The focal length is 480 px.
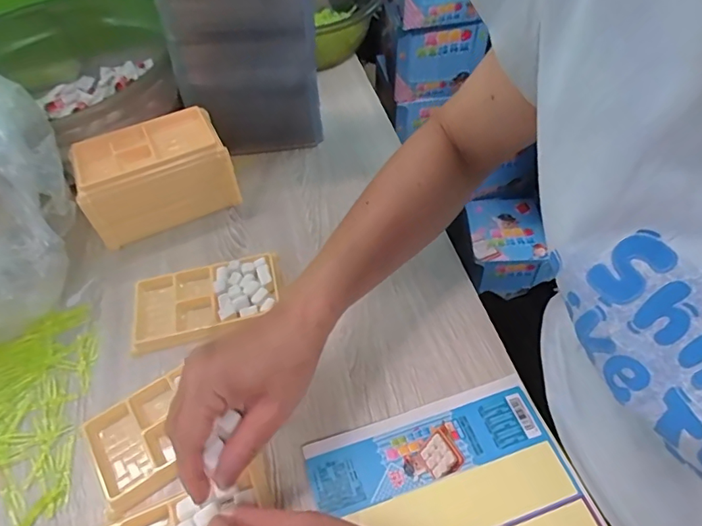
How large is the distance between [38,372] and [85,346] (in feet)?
0.13

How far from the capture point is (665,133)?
210mm

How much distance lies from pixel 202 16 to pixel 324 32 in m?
0.19

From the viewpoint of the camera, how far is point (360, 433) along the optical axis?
13.96 inches

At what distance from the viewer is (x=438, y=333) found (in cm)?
40.8

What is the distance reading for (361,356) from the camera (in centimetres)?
39.8

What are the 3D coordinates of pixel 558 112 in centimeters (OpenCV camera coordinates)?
(10.6, -7.7, 24.5)

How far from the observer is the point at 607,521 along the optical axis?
315 millimetres

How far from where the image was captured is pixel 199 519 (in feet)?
1.04

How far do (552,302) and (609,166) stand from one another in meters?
0.21

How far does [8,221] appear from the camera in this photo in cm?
42.0

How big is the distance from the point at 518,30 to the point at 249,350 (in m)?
0.25

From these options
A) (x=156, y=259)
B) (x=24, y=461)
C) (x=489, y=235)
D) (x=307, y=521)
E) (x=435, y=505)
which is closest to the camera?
(x=307, y=521)

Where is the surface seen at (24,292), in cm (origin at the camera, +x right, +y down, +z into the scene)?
(-26.6, 2.4, 38.8)

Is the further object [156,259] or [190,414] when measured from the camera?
[156,259]

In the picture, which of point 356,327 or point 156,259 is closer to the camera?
point 356,327

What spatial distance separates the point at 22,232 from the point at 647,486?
0.51 meters

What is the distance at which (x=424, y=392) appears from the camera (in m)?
0.37

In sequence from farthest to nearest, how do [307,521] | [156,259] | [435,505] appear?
[156,259]
[435,505]
[307,521]

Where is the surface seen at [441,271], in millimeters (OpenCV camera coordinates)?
(83, 8, 439)

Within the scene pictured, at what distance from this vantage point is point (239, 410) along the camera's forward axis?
0.30 meters

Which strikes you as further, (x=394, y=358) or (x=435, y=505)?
(x=394, y=358)

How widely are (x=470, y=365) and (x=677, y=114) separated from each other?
237mm
